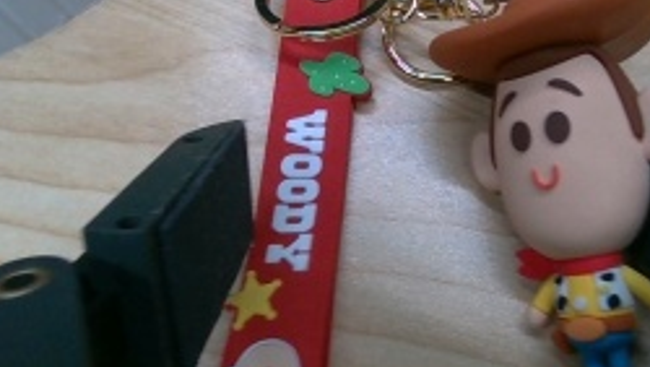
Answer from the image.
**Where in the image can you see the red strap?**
(295, 219)

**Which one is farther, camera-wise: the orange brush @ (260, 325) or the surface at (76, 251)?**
This image doesn't seem to have an orange brush in it.

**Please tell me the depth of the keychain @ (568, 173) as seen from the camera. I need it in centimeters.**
approximately 8.4 cm

